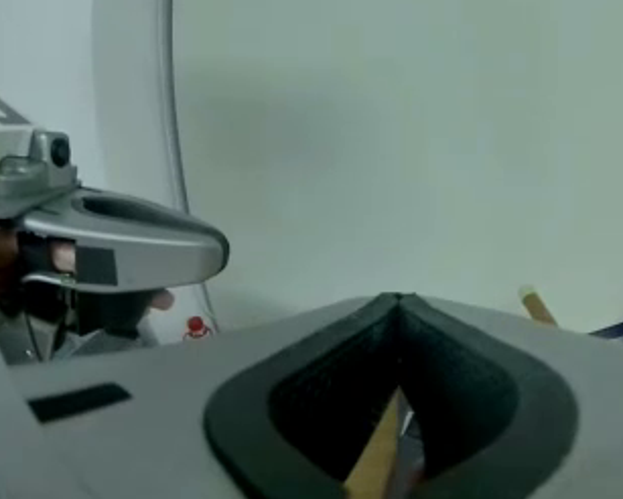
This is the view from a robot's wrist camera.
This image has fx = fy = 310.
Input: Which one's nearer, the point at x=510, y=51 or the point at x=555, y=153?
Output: the point at x=510, y=51
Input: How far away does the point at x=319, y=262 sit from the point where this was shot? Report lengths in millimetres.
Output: about 671 millimetres
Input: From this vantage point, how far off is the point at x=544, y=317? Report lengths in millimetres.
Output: about 381 millimetres
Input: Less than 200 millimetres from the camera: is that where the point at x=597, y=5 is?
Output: no
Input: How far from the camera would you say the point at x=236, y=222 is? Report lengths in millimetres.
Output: about 679 millimetres
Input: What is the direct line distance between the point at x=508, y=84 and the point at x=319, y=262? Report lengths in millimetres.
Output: about 527 millimetres
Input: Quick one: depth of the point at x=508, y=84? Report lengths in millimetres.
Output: about 414 millimetres
